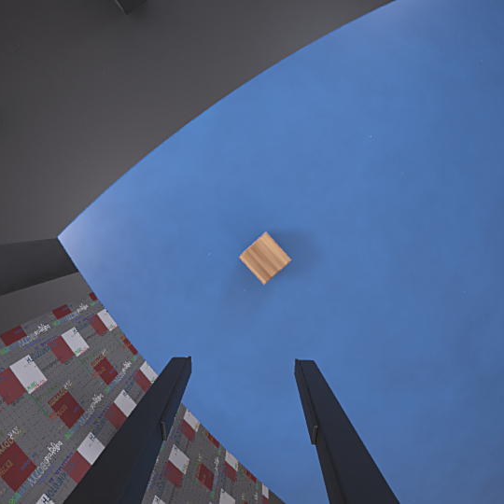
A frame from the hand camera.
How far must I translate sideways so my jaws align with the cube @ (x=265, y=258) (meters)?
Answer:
right by 0.014
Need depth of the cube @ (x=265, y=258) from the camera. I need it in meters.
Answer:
0.295
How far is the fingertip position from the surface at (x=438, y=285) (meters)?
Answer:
0.301
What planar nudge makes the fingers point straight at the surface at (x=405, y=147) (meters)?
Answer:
right by 0.161; up by 0.119
